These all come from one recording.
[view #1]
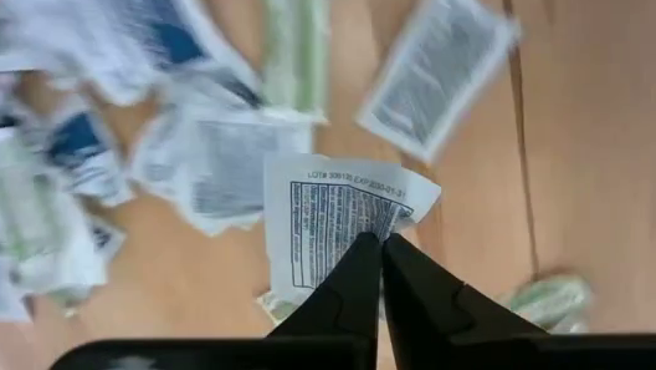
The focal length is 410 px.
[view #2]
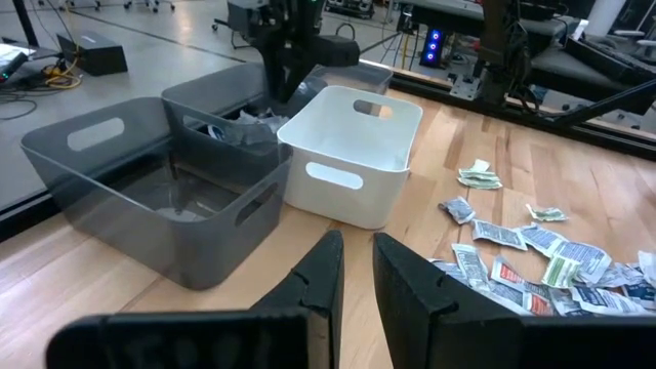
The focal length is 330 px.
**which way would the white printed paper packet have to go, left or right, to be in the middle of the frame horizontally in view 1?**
left

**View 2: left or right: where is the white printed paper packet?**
right

